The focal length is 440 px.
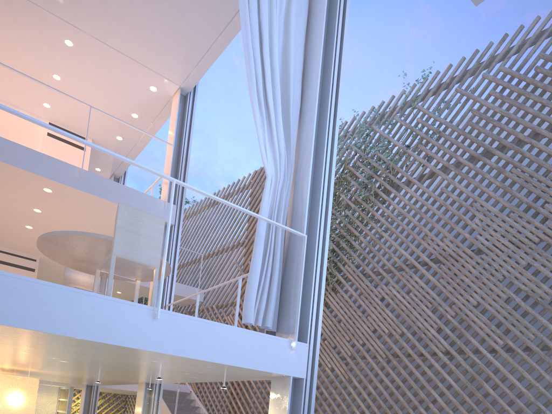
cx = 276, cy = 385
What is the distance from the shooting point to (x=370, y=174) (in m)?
4.16

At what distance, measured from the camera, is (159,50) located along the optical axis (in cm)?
337

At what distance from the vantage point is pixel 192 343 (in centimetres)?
173

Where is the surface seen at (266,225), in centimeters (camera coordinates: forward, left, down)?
(211, 4, -76)

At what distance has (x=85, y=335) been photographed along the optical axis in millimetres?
1499

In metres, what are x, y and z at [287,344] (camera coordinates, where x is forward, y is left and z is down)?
(2.01, -0.05, -0.18)

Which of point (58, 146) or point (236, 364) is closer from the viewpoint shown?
point (236, 364)

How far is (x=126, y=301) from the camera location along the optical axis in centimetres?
158

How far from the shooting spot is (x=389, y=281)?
385cm

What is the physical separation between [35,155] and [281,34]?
6.26 ft

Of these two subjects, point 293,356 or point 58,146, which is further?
point 58,146

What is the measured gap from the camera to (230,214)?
591 centimetres

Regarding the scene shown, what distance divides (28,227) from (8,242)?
2.13 ft

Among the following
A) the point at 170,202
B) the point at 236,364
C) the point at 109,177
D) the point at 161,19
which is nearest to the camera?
the point at 170,202

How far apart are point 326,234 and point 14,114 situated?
133 centimetres

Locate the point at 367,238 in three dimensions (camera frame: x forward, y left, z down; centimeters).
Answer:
(594, -123, -197)

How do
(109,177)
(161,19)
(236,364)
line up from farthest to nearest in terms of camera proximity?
(109,177) > (161,19) > (236,364)

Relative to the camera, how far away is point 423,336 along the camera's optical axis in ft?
11.6

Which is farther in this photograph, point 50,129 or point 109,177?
point 109,177

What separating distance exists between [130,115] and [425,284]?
3.13 metres

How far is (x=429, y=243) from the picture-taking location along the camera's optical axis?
3612mm

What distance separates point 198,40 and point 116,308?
281 cm

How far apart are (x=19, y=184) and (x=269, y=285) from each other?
7.73 ft
